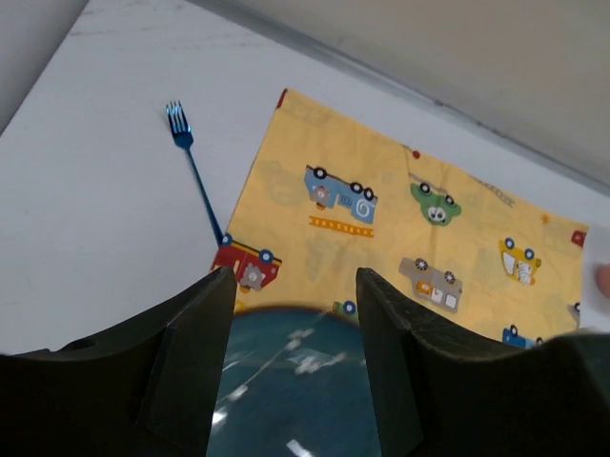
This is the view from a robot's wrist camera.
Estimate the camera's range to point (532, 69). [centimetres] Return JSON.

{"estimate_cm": 53.6}

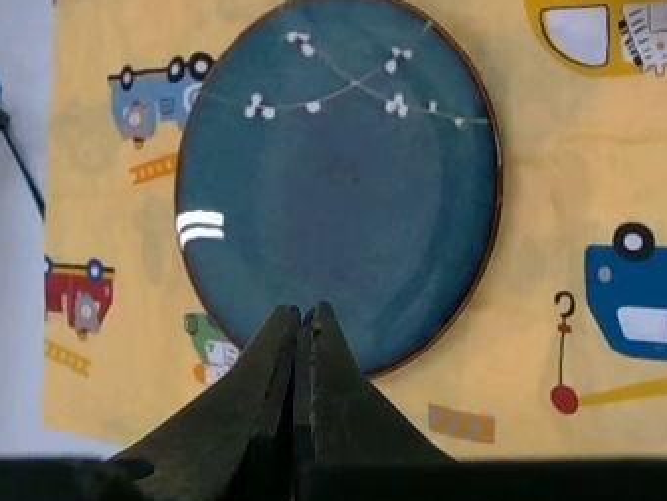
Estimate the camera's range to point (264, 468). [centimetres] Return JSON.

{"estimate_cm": 7.8}

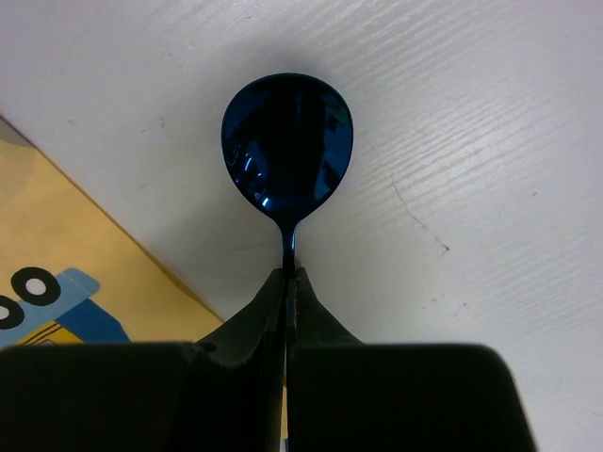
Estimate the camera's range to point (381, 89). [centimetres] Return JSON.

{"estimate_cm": 12.0}

